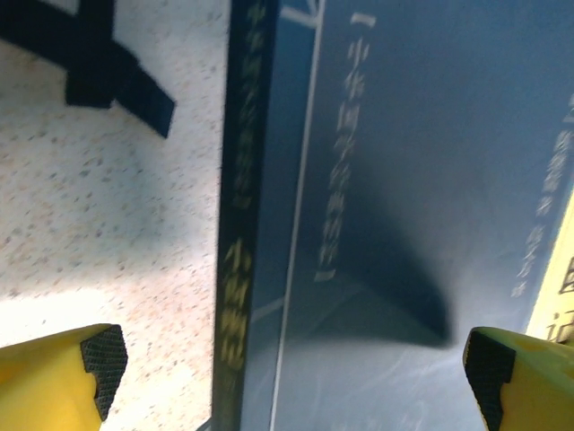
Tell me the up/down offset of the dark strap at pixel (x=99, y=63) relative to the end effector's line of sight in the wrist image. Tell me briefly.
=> I'd say 6.2 centimetres up.
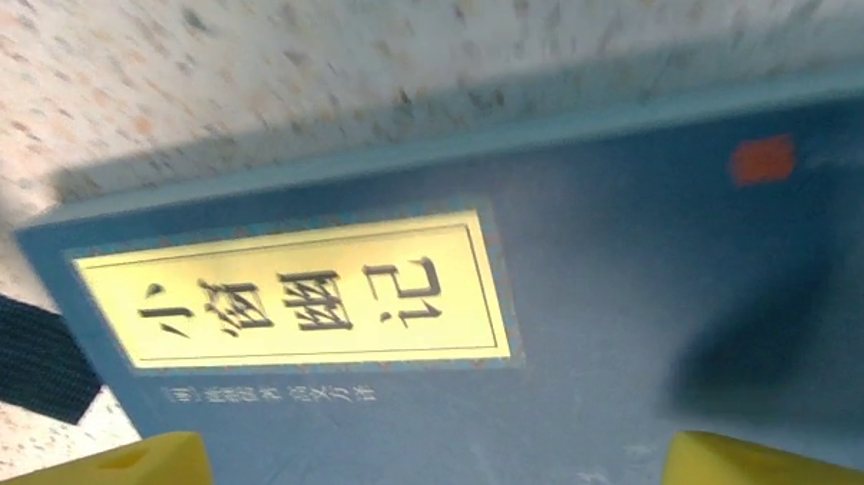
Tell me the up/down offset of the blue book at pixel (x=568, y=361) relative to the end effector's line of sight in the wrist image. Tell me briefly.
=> I'd say 1.0 centimetres up.
